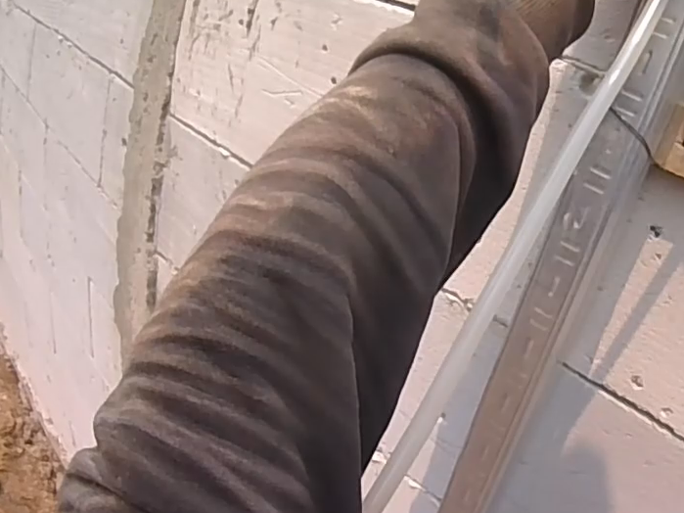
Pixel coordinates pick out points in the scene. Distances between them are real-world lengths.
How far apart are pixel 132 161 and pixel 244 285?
745mm

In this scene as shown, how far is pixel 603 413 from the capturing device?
1.301 ft

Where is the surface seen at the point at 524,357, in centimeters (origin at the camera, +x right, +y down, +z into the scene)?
(11.7, 6.5, 37.3)

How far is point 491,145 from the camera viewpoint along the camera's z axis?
0.839ft

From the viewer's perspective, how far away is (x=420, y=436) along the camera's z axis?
0.230 metres

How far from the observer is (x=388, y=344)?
247 mm

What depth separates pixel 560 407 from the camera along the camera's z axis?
0.421 metres

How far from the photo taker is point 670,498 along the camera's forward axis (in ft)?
1.195

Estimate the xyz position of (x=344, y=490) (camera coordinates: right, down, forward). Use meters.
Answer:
(-0.002, 0.087, 0.216)

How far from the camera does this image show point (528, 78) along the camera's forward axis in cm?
24.7

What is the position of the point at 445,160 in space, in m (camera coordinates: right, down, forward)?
(0.041, -0.039, 0.243)

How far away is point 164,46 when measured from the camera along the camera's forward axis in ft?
2.545

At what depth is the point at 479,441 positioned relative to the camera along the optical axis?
0.413m

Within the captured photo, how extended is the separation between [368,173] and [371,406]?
0.314 ft
